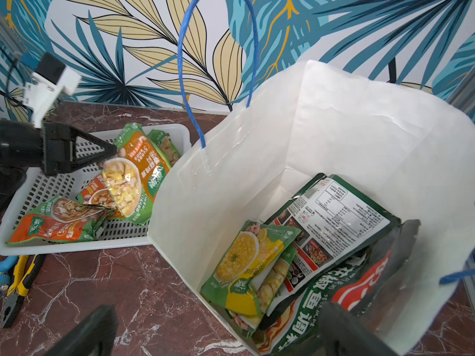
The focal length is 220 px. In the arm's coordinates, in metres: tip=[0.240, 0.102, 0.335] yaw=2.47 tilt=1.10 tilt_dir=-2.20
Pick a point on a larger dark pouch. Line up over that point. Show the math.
Larger dark pouch: at (330, 227)
Going straight down, the gripper lands at: (236, 349)
Error right in the image ~ 0.148 m
Error up in the image ~ 0.133 m
Image right, in the arm's axes = (cos(yaw), sin(yaw)) = (cos(2.47), sin(2.47)) = (-0.783, 0.622)
Image up, in the arm's axes = (-sin(yaw), cos(yaw)) = (-0.622, -0.783)
Move = error right * image right + error up * image up = 0.148 * (-0.783, 0.622) + 0.133 * (-0.622, -0.783) = (-0.199, -0.012) m
Goal = tip + move = (0.240, 0.102) + (-0.199, -0.012) = (0.041, 0.090) m
Distance to move = sqrt((-0.199)**2 + (-0.012)**2) = 0.199 m
Lined up already (within 0.02 m)? 0.199 >= 0.02, so no
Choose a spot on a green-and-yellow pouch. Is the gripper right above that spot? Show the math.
Green-and-yellow pouch: at (247, 264)
Going straight down, the gripper lands at: (236, 349)
Error right in the image ~ 0.024 m
Error up in the image ~ 0.106 m
Image right, in the arm's axes = (cos(yaw), sin(yaw)) = (cos(2.47), sin(2.47)) = (-0.783, 0.622)
Image up, in the arm's axes = (-sin(yaw), cos(yaw)) = (-0.622, -0.783)
Move = error right * image right + error up * image up = 0.024 * (-0.783, 0.622) + 0.106 * (-0.622, -0.783) = (-0.085, -0.068) m
Goal = tip + move = (0.240, 0.102) + (-0.085, -0.068) = (0.155, 0.034) m
Distance to move = sqrt((-0.085)**2 + (-0.068)**2) = 0.109 m
Lined up (within 0.02 m)? 0.109 >= 0.02, so no
